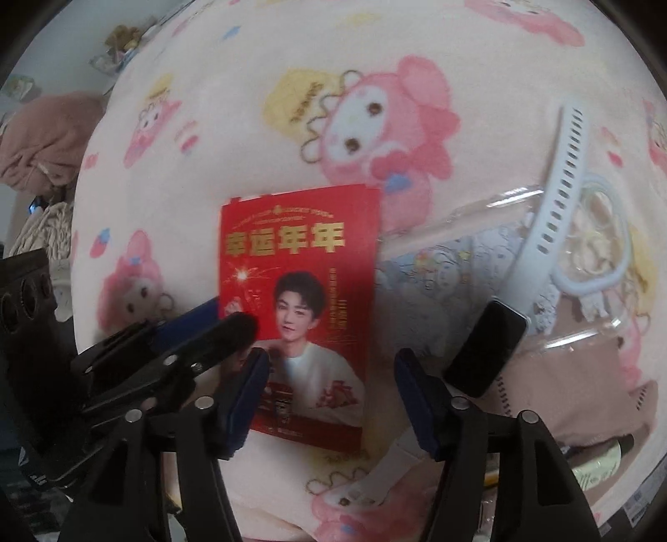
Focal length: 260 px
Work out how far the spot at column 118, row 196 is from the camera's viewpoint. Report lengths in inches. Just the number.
8.6
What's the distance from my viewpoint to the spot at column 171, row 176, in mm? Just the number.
190
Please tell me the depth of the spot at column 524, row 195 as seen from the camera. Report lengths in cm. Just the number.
10.8
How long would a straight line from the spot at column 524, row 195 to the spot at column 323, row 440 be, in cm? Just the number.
19.4
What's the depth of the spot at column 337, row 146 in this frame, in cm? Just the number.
14.1
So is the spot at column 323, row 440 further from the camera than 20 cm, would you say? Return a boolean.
False
